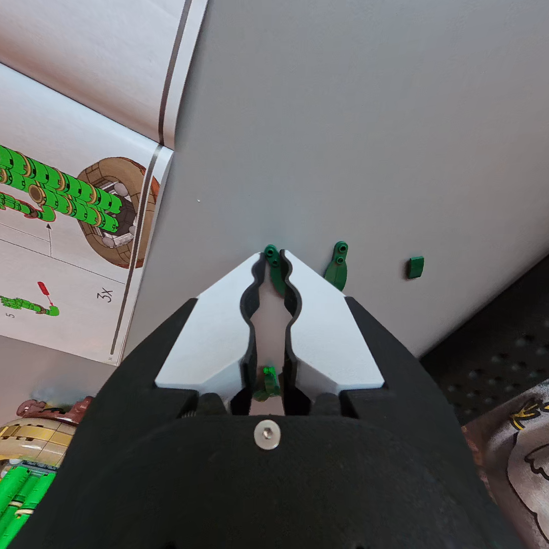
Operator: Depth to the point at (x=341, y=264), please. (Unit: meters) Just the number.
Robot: 0.155
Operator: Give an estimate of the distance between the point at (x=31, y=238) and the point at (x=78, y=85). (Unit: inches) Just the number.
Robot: 3.8
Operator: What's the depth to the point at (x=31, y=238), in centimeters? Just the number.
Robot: 14.4
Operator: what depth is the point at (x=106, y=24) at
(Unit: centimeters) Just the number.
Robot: 9.4
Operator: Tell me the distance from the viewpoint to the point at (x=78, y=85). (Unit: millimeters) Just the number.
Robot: 105
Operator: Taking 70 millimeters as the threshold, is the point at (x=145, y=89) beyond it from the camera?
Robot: Yes.
